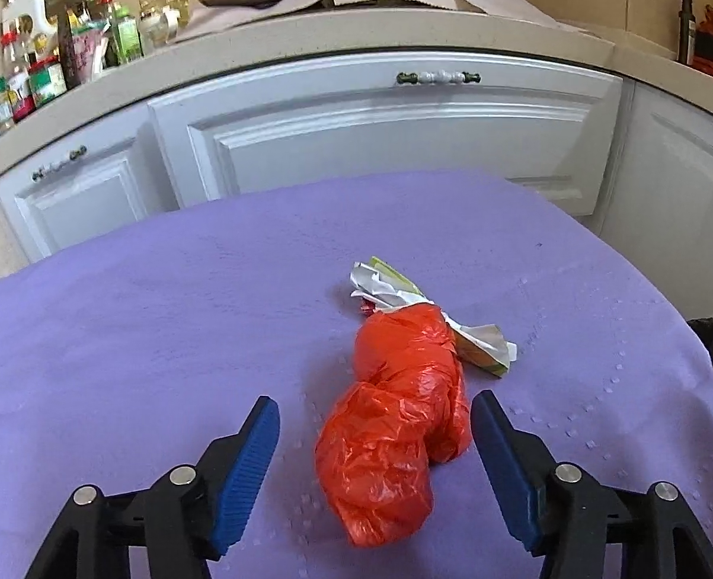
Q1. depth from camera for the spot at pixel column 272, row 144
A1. 46 cm

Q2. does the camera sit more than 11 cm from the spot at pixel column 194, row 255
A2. yes

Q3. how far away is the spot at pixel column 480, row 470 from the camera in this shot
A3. 12 cm

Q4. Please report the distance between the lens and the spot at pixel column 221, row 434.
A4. 15 cm

